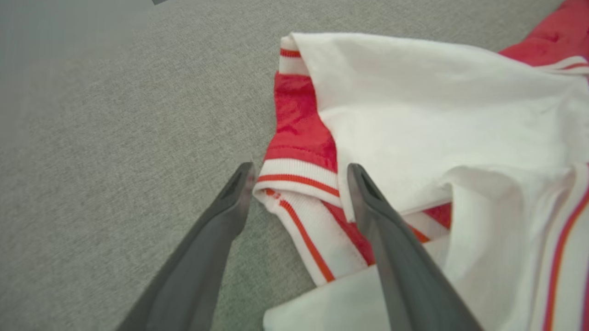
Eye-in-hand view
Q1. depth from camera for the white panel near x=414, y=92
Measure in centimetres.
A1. Measured from the camera, the white panel near x=414, y=92 is 11.3cm away.

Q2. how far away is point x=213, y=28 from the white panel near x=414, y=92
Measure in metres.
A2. The estimated distance from point x=213, y=28 to the white panel near x=414, y=92 is 0.161m.

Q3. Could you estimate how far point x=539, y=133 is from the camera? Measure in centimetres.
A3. Measured from the camera, point x=539, y=133 is 10.1cm away.

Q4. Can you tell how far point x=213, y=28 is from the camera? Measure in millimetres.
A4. The depth of point x=213, y=28 is 178mm.

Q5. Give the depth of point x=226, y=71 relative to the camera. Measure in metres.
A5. Point x=226, y=71 is at a depth of 0.149m.

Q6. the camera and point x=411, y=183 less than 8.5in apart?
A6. Yep.

